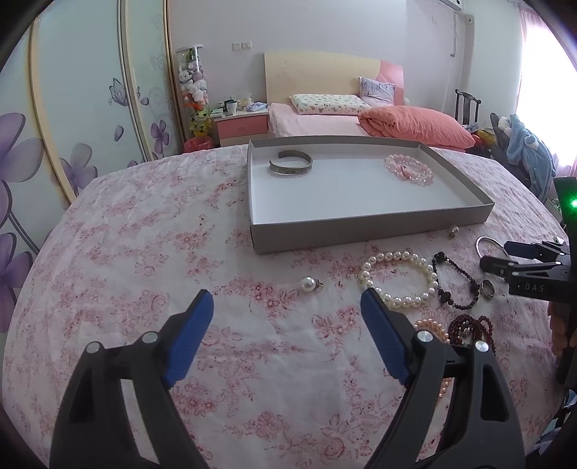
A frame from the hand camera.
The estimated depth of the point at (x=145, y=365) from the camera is 2.0 inches.
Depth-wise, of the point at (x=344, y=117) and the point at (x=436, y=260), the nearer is the point at (x=436, y=260).
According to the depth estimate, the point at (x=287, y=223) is 6.9 inches from the camera.
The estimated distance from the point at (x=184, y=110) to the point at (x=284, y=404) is 88.4 inches.
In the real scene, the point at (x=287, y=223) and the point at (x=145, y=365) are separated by 5.6 inches, point to point.
